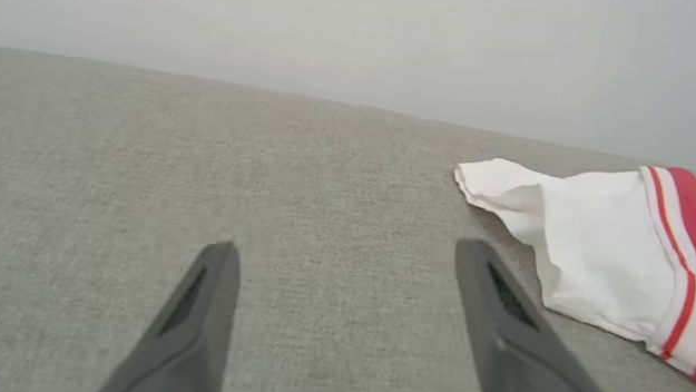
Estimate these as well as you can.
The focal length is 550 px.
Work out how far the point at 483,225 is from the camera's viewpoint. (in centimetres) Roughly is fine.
Depth: 28 centimetres.
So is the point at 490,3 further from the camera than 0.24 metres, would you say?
yes
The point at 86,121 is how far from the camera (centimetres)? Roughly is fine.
The camera is 31 centimetres from the point at 86,121.
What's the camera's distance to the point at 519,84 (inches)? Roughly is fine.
22 inches.
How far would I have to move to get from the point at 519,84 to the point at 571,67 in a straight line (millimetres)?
Best guess: 54 millimetres.
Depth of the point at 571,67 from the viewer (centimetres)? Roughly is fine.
I'd say 54 centimetres.
